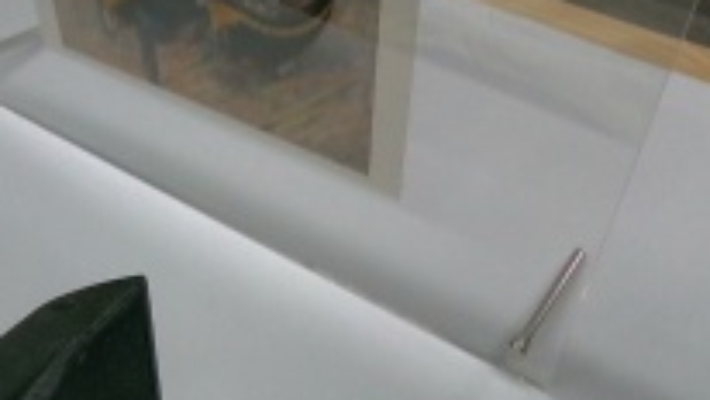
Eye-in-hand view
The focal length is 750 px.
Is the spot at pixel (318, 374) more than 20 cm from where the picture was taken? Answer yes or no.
Yes

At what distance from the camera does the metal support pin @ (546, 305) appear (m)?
Depth: 0.263 m.

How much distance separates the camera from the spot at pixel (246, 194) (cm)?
Close to 32.3 cm.

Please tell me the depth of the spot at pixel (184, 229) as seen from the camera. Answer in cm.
It's 32.4 cm away.

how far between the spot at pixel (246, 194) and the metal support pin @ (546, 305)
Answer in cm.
I'd say 13.5 cm.

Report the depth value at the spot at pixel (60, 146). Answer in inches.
Estimated at 14.3 in.

